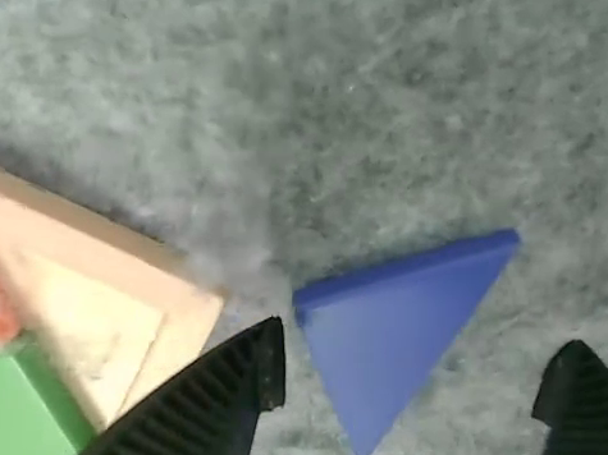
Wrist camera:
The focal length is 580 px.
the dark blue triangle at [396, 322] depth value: 0.124 meters
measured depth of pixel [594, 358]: 0.108 meters
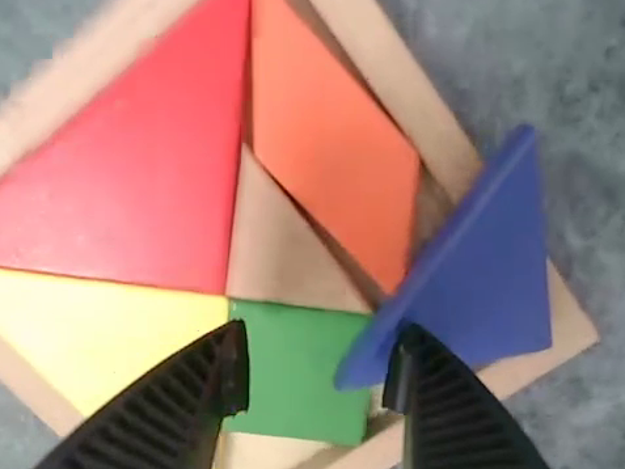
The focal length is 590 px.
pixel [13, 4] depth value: 0.127 meters
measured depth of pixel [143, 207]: 0.139 meters
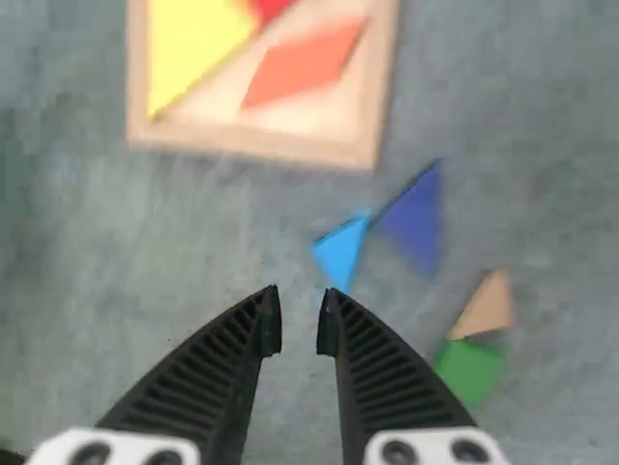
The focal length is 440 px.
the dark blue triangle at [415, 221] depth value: 0.232 meters
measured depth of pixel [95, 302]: 0.250 meters
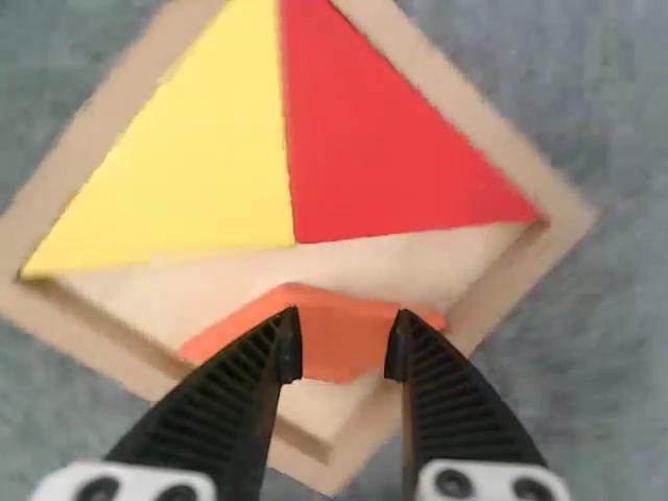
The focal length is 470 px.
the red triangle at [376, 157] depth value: 0.124 meters
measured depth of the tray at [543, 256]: 0.136 meters
